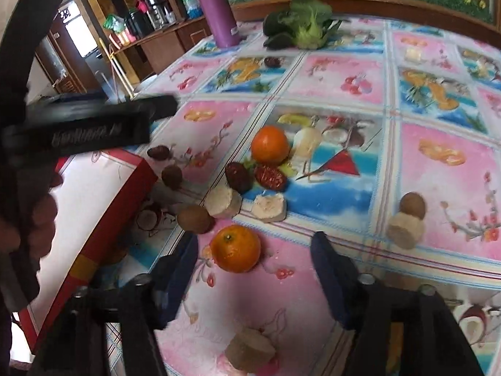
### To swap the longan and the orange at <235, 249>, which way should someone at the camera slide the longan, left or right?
left

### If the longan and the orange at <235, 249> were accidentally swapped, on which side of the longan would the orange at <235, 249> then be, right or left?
right

